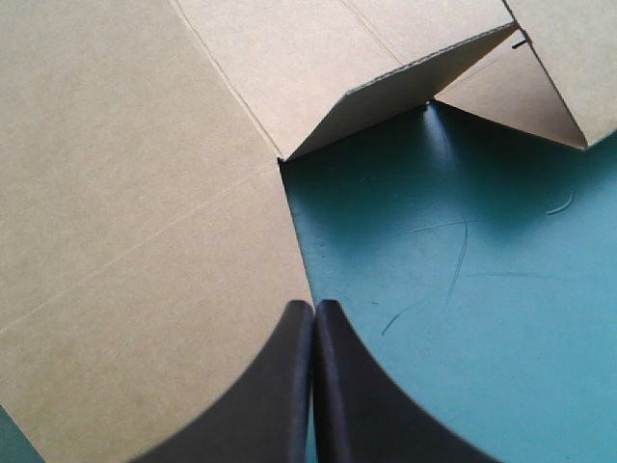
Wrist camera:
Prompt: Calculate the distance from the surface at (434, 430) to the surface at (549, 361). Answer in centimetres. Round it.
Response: It's about 18 cm.

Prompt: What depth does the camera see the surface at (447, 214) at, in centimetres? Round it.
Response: I'd say 25 cm.

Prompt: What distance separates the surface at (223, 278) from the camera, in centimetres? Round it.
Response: Looks like 23 cm.

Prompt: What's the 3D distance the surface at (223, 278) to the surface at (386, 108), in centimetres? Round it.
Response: My estimate is 11 cm.

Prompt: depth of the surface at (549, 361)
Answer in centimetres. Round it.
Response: I'd estimate 21 cm.

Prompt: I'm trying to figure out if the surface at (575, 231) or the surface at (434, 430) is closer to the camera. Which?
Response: The surface at (434, 430), by the look of it.

